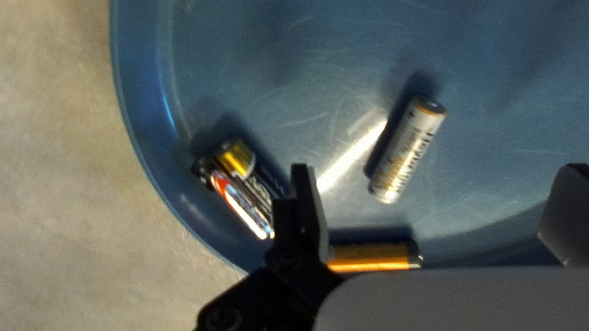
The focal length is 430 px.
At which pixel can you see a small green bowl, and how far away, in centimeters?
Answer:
No small green bowl in view, so I can't say.
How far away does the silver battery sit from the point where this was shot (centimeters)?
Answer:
18.1 cm.
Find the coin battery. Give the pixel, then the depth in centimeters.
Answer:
This image doesn't seem to have a coin battery in it.
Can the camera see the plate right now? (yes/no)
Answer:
Yes.
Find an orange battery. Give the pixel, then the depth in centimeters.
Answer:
(375, 256), 22.0 cm
